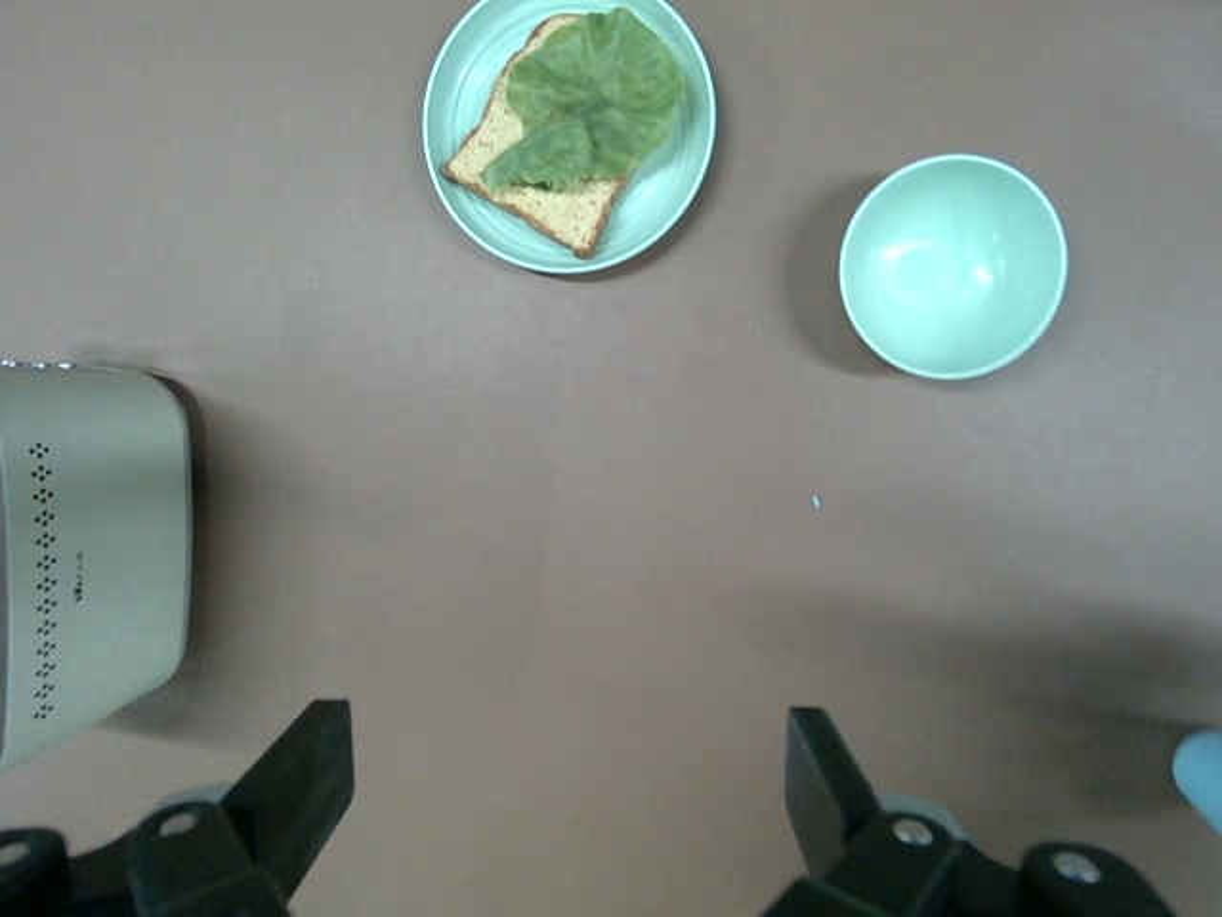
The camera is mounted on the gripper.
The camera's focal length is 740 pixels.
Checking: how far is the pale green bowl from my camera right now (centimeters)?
48.9 cm
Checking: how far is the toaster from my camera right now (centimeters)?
46.8 cm
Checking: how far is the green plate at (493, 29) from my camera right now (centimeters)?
50.4 cm
